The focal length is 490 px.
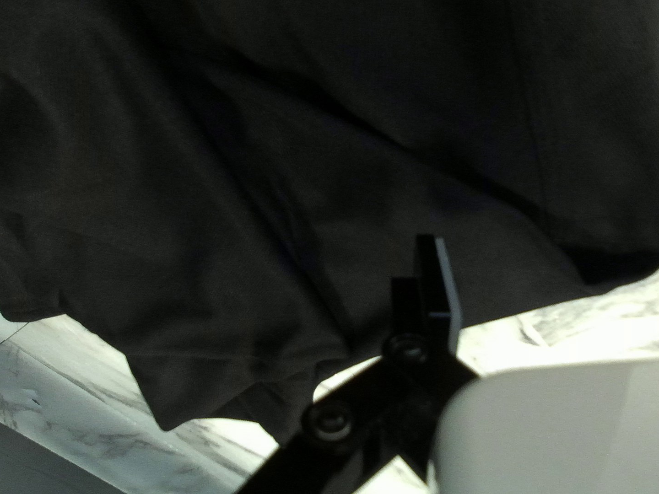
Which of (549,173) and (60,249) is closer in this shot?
(549,173)

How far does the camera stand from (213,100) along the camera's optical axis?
0.156 meters

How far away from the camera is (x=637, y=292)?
168mm

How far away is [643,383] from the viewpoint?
70mm

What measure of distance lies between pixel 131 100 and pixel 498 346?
0.166 metres

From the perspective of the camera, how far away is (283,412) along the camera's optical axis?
9.84 inches

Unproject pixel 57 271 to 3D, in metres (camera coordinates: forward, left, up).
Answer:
(0.230, 0.120, -0.011)

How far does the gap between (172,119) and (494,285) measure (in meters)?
0.116

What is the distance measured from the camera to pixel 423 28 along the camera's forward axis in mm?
128

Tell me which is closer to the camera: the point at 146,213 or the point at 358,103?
the point at 358,103

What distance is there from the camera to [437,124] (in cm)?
14.4

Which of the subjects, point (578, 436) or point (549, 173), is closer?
point (578, 436)

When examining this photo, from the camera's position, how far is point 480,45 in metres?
0.128

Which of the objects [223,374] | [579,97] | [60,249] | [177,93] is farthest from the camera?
[223,374]

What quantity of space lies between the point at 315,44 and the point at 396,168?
0.139 ft

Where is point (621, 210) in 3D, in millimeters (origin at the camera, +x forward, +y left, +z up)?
(144, -89, 11)

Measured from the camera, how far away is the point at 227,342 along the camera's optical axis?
0.223 m

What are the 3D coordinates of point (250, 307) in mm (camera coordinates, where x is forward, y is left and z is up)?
(203, 32, -25)

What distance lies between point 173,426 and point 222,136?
0.173m

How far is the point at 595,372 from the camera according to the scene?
0.239 feet

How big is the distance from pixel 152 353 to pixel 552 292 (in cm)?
17.7

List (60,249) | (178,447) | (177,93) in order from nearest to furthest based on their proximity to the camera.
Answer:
(177,93), (60,249), (178,447)

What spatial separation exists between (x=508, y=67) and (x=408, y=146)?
0.036m
